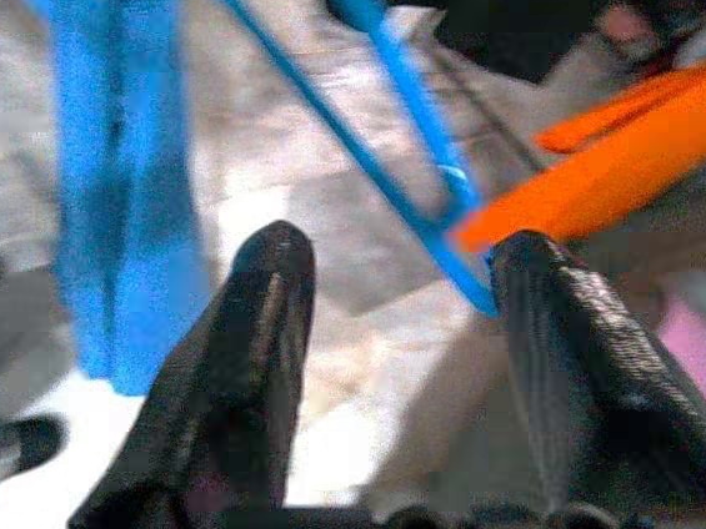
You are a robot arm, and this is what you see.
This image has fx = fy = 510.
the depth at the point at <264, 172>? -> 37.2 in.
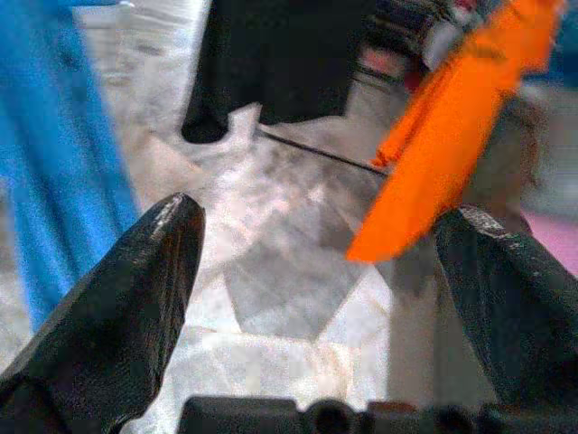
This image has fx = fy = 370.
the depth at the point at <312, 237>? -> 42.1 in.
